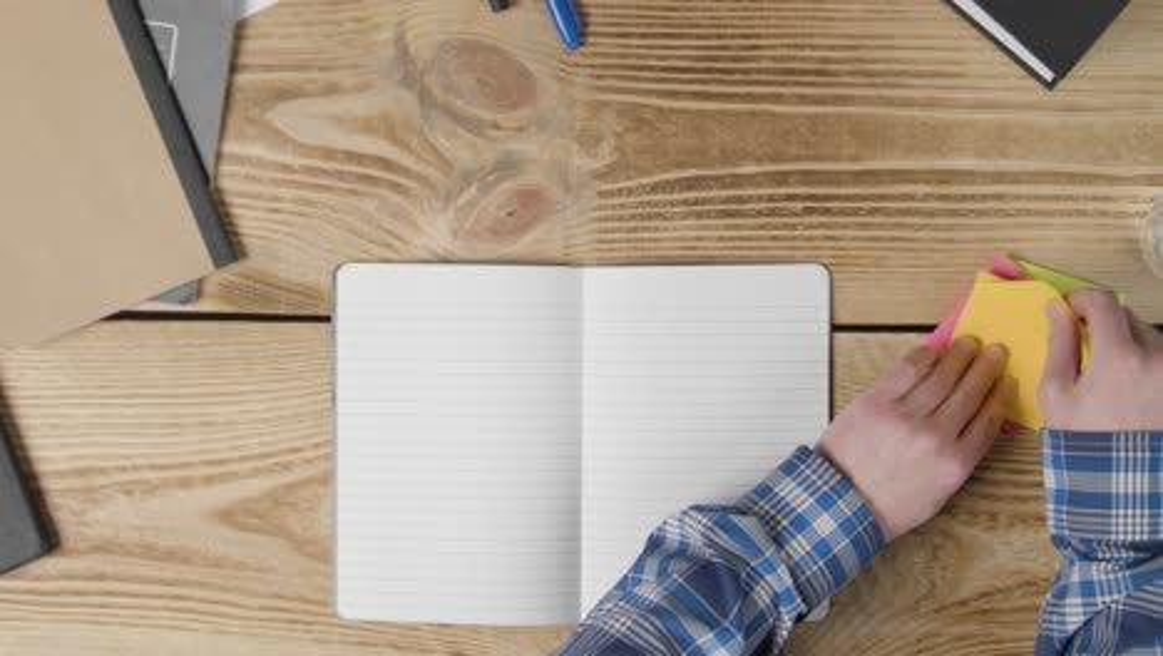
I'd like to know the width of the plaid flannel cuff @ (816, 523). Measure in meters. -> Something like 0.076 m.
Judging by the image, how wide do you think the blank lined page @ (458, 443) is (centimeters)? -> Approximately 14.2 cm.
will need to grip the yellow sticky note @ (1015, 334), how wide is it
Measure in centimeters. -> It measures about 6.6 cm.
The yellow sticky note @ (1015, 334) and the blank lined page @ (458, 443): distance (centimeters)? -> About 32.7 cm.
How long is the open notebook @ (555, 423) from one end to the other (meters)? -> It's about 0.307 m long.
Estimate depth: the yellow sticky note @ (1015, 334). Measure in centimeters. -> 102.5 cm.
